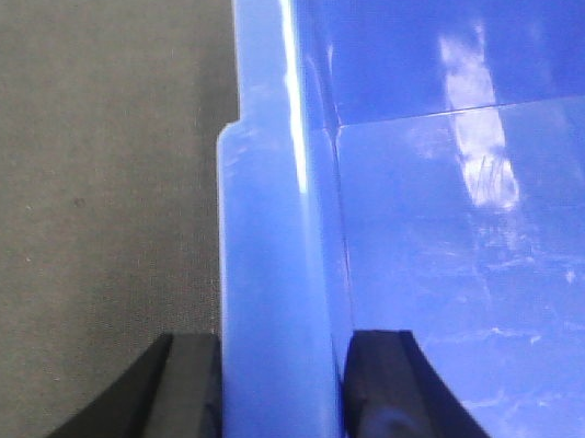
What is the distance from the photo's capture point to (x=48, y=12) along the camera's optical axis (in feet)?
1.830

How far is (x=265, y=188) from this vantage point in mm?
118

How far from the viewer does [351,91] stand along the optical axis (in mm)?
298

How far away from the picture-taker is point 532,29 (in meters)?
0.266

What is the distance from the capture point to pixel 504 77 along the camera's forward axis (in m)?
0.297

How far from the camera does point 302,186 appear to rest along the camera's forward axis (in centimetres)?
12.0

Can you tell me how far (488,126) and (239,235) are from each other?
242 mm

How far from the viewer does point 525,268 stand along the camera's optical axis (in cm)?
28.2

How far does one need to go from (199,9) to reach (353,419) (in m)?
0.520

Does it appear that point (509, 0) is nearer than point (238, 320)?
No

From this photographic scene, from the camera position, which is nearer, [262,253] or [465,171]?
[262,253]

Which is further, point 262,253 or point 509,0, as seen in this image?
point 509,0

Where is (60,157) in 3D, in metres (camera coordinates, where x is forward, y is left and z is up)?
(0.481, 0.208, 0.056)

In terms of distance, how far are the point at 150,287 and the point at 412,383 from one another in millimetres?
360

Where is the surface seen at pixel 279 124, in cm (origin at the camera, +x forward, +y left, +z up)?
(12.8, 0.3, 2.2)

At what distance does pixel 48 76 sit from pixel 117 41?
2.96 inches

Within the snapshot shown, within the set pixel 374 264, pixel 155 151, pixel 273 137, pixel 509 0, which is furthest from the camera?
pixel 155 151

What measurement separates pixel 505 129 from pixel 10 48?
48.2 centimetres

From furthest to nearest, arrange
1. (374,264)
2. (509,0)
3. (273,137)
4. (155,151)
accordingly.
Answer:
(155,151) > (374,264) > (509,0) > (273,137)

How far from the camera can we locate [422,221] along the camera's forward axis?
0.295 m

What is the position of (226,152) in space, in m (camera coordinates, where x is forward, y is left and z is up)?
(0.124, 0.015, 0.015)

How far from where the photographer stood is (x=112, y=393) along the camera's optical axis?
0.277ft

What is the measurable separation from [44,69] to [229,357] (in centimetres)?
51.6
